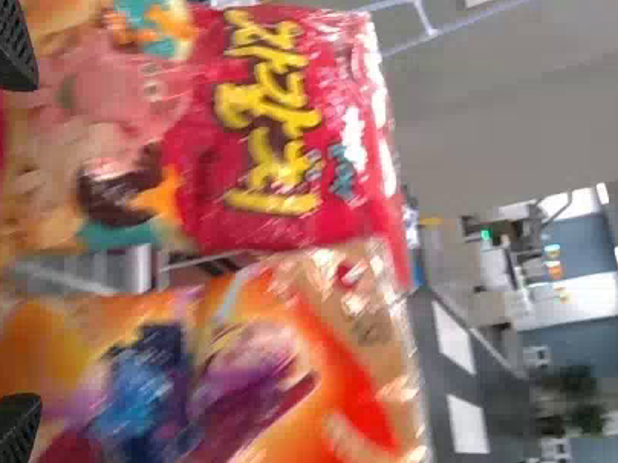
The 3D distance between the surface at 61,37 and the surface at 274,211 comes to 13.2 centimetres.
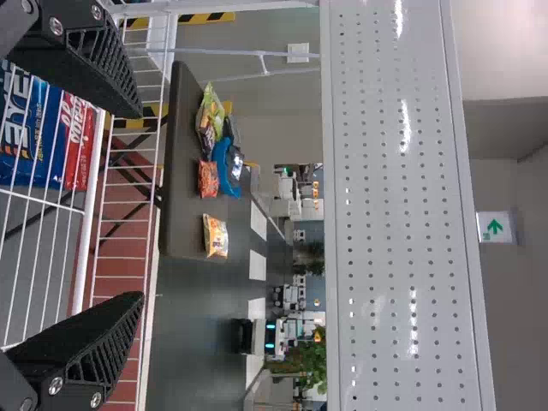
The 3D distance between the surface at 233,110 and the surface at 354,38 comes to 139.5 centimetres.
